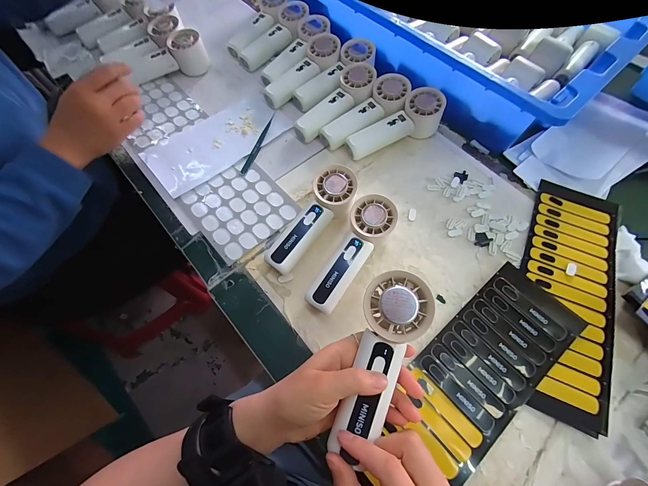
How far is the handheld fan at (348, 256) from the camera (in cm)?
37.5
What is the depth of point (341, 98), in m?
0.457
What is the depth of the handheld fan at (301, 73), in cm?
51.3
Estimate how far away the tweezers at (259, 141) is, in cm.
47.7
